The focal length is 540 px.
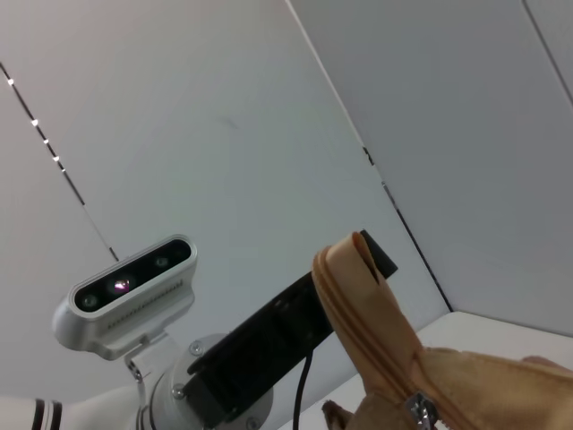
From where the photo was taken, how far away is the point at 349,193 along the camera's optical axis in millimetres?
853

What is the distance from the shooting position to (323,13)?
2.547ft

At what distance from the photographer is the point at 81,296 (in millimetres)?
317

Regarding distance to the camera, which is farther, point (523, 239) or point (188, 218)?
point (188, 218)

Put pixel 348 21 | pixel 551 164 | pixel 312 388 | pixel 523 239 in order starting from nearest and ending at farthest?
1. pixel 551 164
2. pixel 523 239
3. pixel 348 21
4. pixel 312 388

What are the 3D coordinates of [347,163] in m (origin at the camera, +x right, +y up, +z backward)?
(0.087, 0.083, -0.852)

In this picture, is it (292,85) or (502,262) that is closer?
(502,262)

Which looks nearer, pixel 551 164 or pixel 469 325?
pixel 551 164

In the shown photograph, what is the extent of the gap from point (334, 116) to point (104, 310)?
1.957 feet

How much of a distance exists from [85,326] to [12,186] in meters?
0.486

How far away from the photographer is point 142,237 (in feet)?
2.509

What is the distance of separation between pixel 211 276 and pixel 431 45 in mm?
430

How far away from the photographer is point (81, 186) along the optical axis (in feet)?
2.441

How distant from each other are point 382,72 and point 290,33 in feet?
0.622

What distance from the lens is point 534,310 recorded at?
67.4 cm

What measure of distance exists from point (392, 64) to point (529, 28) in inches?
8.75

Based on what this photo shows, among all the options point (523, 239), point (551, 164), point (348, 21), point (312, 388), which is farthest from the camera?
point (312, 388)

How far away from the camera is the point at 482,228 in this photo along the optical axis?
68.9cm

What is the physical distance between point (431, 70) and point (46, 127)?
50.4cm

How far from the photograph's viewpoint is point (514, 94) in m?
0.535

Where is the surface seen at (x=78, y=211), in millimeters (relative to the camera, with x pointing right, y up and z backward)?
(-291, 6, -743)

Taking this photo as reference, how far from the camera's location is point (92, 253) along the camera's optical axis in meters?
0.746

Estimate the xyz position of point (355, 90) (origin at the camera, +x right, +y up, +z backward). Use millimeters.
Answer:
(93, 186, -798)
